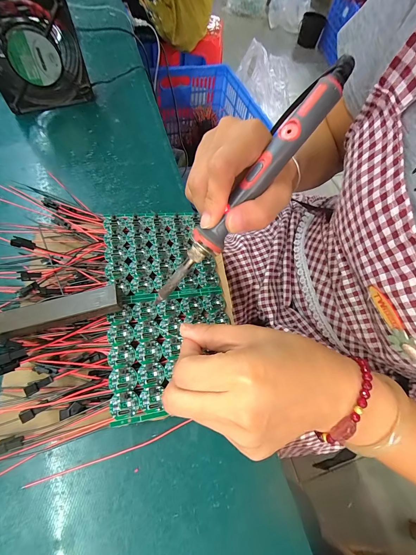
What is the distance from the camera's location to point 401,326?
0.211m

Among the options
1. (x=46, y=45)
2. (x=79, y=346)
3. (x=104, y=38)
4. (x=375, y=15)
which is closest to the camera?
(x=79, y=346)

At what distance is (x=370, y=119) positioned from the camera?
0.724ft

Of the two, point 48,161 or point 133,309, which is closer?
point 133,309

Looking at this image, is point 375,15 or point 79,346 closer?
point 79,346

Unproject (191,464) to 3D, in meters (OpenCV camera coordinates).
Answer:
(-0.012, 0.145, 0.205)

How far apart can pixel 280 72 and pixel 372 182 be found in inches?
57.02

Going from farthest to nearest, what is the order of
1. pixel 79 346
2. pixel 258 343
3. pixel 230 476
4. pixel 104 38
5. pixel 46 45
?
pixel 104 38, pixel 46 45, pixel 79 346, pixel 230 476, pixel 258 343

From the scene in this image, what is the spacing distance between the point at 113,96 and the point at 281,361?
48.5 centimetres

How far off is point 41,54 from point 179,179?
0.806 ft

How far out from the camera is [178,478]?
0.660 feet

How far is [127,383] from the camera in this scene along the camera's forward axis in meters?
0.211

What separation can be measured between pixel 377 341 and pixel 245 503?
19.7cm

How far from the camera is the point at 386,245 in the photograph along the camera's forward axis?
203 mm

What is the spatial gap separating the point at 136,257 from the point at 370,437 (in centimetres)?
24.0

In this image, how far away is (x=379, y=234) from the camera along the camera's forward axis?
0.207 m

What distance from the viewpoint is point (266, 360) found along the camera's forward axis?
0.511 ft

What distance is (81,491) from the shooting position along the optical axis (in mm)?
194

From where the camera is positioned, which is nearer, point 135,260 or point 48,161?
point 135,260

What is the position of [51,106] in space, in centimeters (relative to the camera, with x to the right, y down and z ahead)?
(-24.2, -26.3, 40.7)

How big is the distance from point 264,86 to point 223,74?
0.191 metres

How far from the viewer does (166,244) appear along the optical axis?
28.0cm

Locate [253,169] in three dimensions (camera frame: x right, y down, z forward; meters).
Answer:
(0.032, -0.077, 0.186)
